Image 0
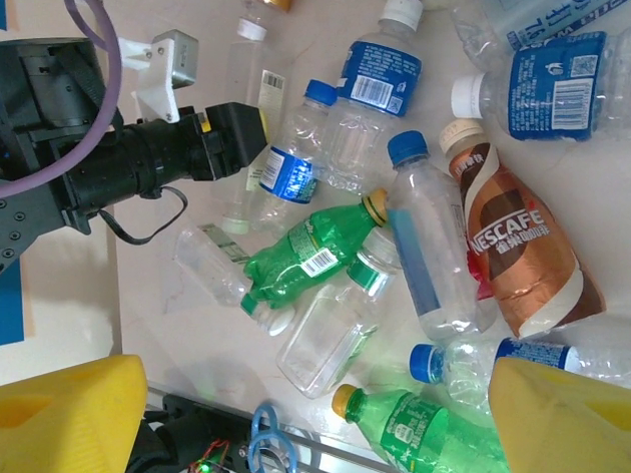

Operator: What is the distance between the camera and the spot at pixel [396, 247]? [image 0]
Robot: approximately 0.328 m
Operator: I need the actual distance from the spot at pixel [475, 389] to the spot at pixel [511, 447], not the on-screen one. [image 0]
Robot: approximately 0.216 m
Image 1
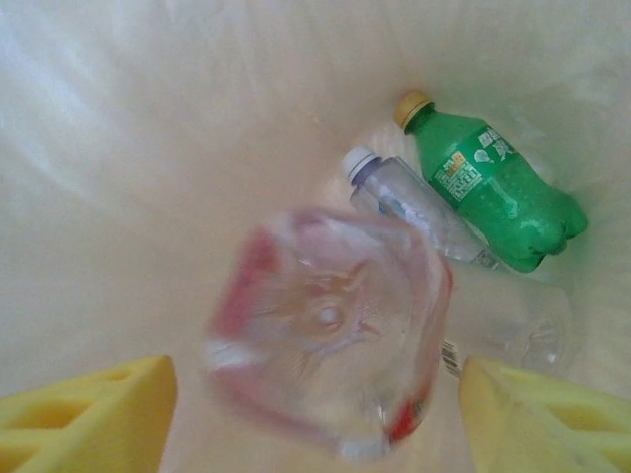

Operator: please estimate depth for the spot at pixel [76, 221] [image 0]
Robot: approximately 0.274 m
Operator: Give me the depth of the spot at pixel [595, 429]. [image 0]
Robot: approximately 0.062 m
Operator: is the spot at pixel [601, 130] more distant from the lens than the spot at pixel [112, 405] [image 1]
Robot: yes
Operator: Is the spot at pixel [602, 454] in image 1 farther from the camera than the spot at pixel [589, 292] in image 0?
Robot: no
